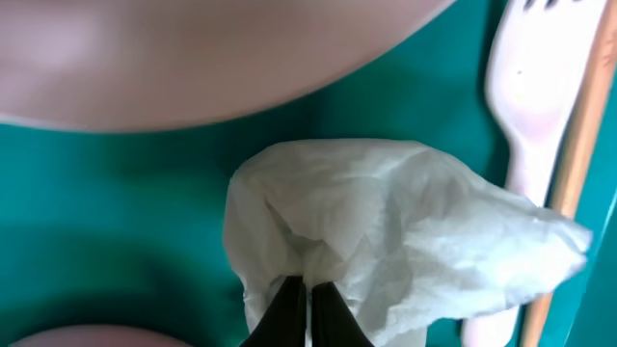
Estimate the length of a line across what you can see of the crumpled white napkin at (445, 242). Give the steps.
Physical size ≈ 11.9 cm
Endpoints: (225, 242), (590, 242)
Size in the image = 590 - 225 = 365 px
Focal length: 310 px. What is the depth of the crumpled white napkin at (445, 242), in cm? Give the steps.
Distance from the camera = focal length * physical size / size in the image = 310 * 11.9 / 365 = 10.1 cm
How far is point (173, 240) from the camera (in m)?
0.102
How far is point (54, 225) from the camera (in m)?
0.096
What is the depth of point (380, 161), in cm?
8.9
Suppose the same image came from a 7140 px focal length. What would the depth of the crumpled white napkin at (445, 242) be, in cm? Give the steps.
Distance from the camera = focal length * physical size / size in the image = 7140 * 11.9 / 365 = 232.8 cm
